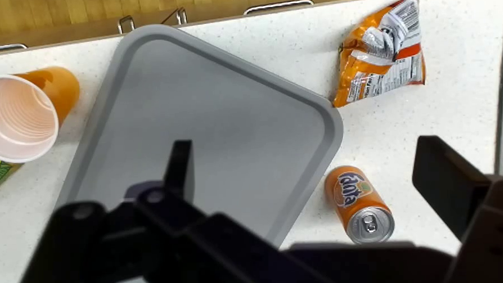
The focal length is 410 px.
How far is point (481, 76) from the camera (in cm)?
52.0
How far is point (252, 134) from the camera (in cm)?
53.8
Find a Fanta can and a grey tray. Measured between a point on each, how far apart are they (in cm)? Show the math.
Fanta can: at (357, 202), depth: about 47.2 cm
Grey tray: at (229, 119), depth: about 53.1 cm
Difference in the image plane: about 17.4 cm
Depth difference = 53.1 - 47.2 = 5.9 cm
Straight-line distance = sqrt(difference in the image plane^2 + depth difference^2) = sqrt(17.4^2 + 5.9^2) = 18.4 cm
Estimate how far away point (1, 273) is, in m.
0.605
